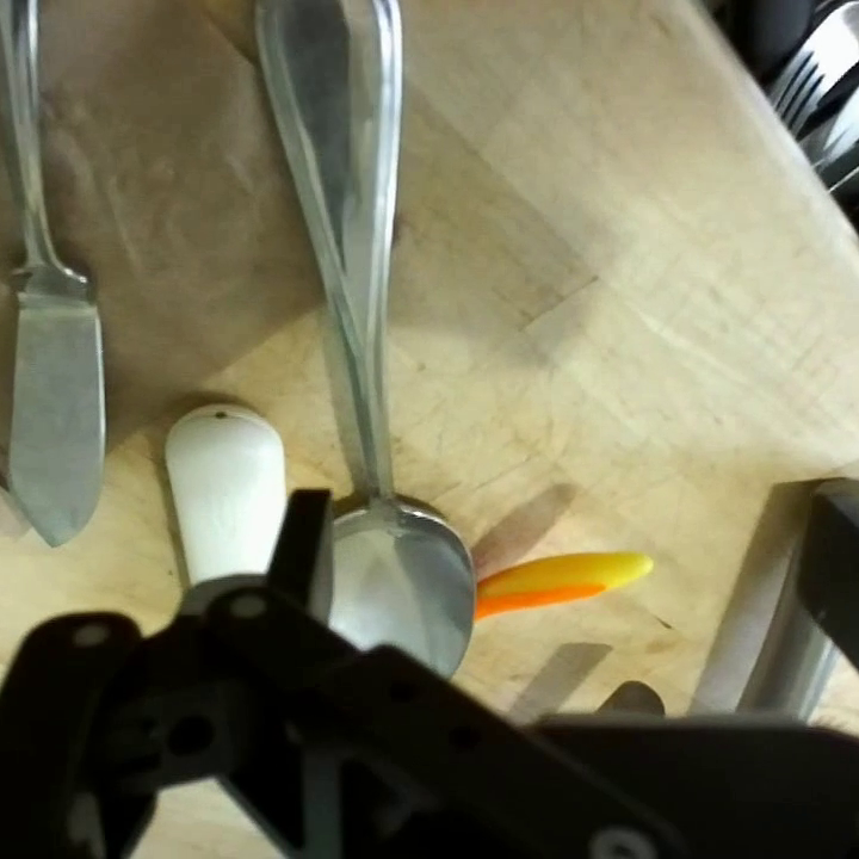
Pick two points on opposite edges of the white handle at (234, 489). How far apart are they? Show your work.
Physical size: about 3.0 cm
Opposite edges: (171, 500), (284, 481)
Size in the image = sqrt((284 - 171)^2 + (500 - 481)^2) = 115 px
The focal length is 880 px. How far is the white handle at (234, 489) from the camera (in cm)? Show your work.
Depth = focal length * physical size / size in the image = 880 * 3.0 / 115 = 23.0 cm
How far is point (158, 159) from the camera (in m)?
0.172
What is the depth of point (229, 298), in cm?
19.7
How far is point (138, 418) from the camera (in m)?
0.224
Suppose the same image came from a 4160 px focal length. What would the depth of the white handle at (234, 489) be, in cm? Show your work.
Depth = focal length * physical size / size in the image = 4160 * 3.0 / 115 = 108.5 cm
